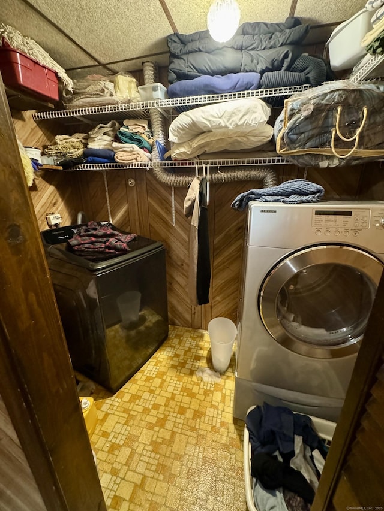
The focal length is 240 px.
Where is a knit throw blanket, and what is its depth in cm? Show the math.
Position in the image: (281, 193)
Endpoints: (233, 200), (323, 189)
Apparent size = √((323 − 233)² + (200 − 189)²) = 91 px
Physical size ≈ 42.5 cm
Distance from the camera = focal length × physical size / apparent size = 240 × 42.5 / 91 = 112.1 cm
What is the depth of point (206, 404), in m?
1.422
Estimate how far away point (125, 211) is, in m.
1.959
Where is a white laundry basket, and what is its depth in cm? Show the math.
Position in the image: (317, 425)
Endpoints: (244, 477), (329, 420)
Apparent size = √((329 − 244)² + (477 − 420)²) = 102 px
Physical size ≈ 50.0 cm
Distance from the camera = focal length × physical size / apparent size = 240 × 50.0 / 102 = 117.6 cm
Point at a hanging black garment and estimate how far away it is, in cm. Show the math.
Position in the image: (203, 247)
Endpoints: (203, 304), (204, 177)
Apparent size = √((204 − 203)² + (304 − 177)²) = 127 px
Physical size ≈ 80.6 cm
Distance from the camera = focal length × physical size / apparent size = 240 × 80.6 / 127 = 152.3 cm
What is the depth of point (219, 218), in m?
1.759
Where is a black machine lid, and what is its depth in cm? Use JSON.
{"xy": [95, 258], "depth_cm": 132.2}
